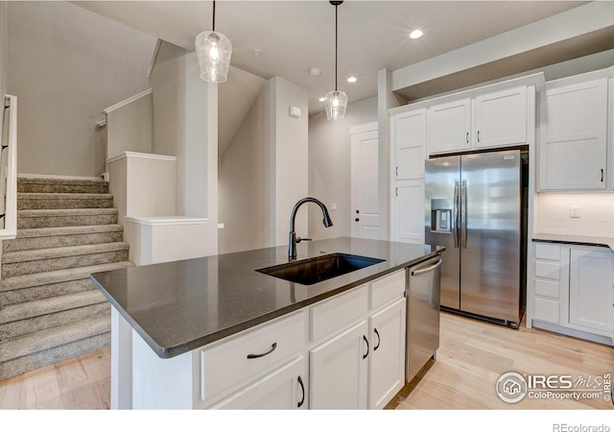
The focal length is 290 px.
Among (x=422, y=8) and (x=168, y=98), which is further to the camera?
(x=168, y=98)

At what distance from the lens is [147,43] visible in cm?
529

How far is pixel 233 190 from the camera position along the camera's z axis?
4.94m

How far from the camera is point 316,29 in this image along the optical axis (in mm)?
2955

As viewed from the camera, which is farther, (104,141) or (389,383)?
(104,141)

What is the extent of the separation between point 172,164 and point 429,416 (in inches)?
148

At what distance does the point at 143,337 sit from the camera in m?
0.83

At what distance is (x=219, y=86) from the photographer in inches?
153

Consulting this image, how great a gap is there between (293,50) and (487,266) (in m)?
3.16

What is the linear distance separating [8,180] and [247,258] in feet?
6.17

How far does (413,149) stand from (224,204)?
3.29m

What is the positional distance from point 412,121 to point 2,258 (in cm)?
439

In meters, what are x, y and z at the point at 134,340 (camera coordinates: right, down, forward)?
(-0.75, 0.54, 1.27)

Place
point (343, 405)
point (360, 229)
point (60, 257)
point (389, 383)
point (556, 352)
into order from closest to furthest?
point (343, 405), point (389, 383), point (556, 352), point (60, 257), point (360, 229)

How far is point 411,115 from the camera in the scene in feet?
12.0

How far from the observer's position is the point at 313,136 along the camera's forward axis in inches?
219

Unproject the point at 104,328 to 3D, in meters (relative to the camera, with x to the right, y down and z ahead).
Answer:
(-1.73, 0.96, 2.50)

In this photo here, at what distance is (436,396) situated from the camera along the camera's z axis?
6.25ft

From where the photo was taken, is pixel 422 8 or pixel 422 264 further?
pixel 422 8

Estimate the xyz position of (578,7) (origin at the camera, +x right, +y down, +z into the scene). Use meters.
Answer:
(2.41, -1.85, 2.60)

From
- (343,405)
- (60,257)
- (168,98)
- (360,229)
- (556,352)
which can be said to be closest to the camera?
(343,405)

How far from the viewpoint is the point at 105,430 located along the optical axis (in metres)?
0.99

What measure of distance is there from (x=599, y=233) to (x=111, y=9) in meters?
5.09
